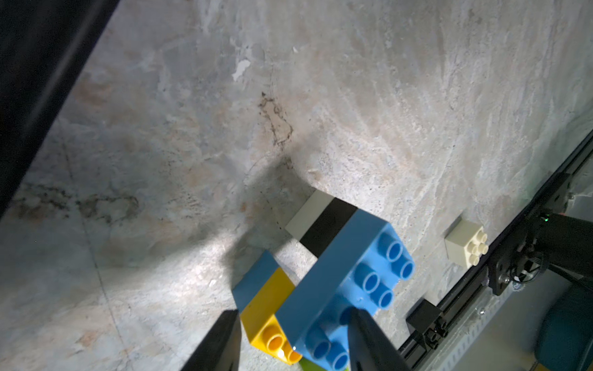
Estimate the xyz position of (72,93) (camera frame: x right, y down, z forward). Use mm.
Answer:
(-85, -33, 85)

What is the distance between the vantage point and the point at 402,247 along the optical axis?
99mm

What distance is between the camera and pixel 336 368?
9.1 cm

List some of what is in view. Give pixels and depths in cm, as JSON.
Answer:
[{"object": "giraffe", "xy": [337, 283], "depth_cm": 9.1}, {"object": "worktop", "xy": [168, 286], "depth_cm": 11.6}]

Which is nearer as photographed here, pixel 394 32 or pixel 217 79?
pixel 217 79

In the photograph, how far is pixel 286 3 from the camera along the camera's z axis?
115 millimetres

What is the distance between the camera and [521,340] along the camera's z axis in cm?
44.7

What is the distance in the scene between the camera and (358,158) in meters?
0.16

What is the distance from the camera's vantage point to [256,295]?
117 mm

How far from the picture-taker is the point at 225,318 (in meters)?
0.09

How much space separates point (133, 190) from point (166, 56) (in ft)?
0.18

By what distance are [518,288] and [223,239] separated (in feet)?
1.53

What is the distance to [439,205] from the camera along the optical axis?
8.49 inches

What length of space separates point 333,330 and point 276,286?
0.03m

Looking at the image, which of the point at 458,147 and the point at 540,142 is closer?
the point at 458,147

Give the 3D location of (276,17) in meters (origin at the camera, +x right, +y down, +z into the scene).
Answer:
(-0.010, -0.078, 0.114)

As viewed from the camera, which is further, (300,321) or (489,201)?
(489,201)

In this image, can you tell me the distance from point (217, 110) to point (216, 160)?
0.02 metres
